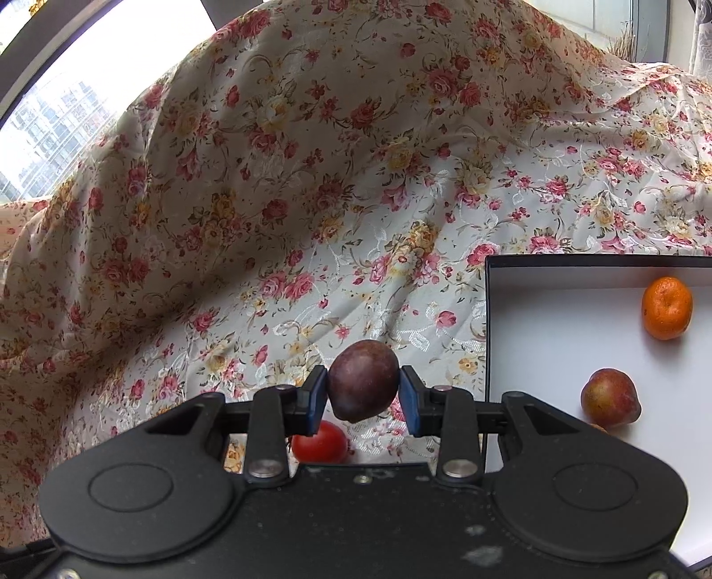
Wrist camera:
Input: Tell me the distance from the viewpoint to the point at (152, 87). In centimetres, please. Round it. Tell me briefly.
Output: The camera sees the point at (152, 87) at a depth of 21 cm.
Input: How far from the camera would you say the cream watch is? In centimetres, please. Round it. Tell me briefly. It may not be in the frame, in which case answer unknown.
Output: unknown
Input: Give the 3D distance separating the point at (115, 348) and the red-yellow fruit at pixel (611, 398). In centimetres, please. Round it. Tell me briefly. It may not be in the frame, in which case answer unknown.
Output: distance from the point at (115, 348) to the red-yellow fruit at pixel (611, 398) is roughly 49 cm
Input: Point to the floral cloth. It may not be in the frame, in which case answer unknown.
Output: (312, 177)
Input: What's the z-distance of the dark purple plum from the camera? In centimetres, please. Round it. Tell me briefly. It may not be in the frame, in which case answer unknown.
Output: From where the picture was taken, the dark purple plum is about 12 cm away.
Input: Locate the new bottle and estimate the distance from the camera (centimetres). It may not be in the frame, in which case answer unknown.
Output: unknown
